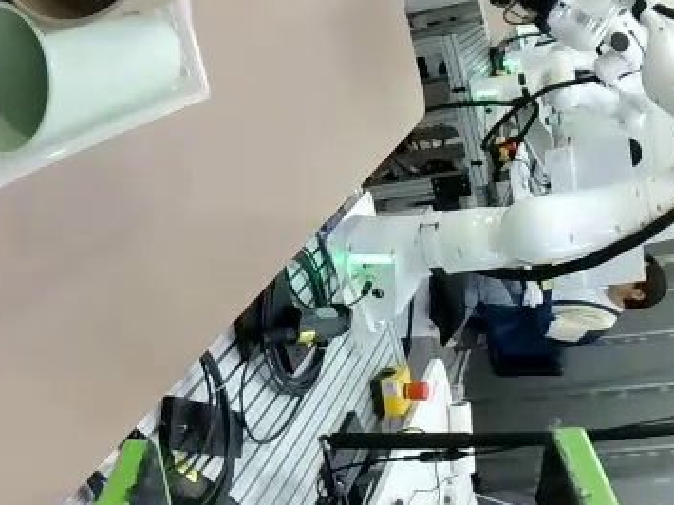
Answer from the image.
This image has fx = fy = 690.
> Looking at this photo, would you say the spot at [42, 458] is nearer to the camera than the spot at [118, 202]? (Y/N)
Y
> please estimate depth for the spot at [23, 124]
The spot at [23, 124] sits about 39 centimeters away.
> Based on this photo, what's the distance between the spot at [23, 124] and the spot at [92, 441]?
It's about 25 centimeters.
> What's the distance from my viewpoint to the spot at [12, 73]?
I'd say 38 centimeters.
> I'd like the distance from the camera to the spot at [92, 441].
Its depth is about 49 centimeters.
> Which has more distance from the camera: the spot at [52, 416] or the spot at [154, 154]?
The spot at [154, 154] is the farther one.
